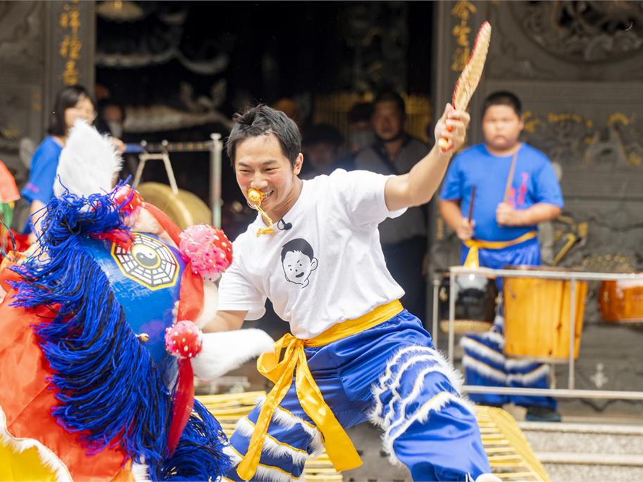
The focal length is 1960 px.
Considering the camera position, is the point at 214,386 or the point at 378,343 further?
the point at 214,386

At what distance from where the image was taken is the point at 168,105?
17.9 meters

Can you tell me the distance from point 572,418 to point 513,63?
2.40 meters

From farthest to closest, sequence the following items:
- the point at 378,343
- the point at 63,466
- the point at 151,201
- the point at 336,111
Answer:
the point at 336,111 > the point at 151,201 > the point at 378,343 > the point at 63,466

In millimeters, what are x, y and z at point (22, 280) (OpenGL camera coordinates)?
(-808, -107, -5292)

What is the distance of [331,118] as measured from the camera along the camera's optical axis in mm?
17048

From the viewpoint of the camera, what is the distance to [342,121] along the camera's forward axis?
55.9 feet

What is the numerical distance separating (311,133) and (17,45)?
3.89 meters

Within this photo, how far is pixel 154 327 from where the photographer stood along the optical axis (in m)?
5.24

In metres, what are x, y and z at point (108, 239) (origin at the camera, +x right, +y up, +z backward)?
(-0.58, 0.00, -5.36)

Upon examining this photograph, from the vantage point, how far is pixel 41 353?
510 cm

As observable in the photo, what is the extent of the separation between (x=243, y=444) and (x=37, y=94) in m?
6.55

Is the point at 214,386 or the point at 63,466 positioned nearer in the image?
the point at 63,466

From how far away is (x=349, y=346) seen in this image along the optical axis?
6098 mm

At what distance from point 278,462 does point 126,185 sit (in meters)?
1.14

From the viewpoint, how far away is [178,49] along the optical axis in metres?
17.6

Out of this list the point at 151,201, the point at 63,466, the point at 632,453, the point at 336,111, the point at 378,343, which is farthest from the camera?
the point at 336,111

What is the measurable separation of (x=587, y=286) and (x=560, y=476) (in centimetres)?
345

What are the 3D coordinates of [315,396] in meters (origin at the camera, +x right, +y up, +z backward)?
(-0.02, -0.48, -6.11)

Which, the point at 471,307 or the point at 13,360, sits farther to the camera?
the point at 471,307

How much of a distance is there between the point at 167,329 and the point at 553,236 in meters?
7.23

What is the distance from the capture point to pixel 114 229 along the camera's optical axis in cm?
538

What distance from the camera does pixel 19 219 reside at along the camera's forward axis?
12395 millimetres
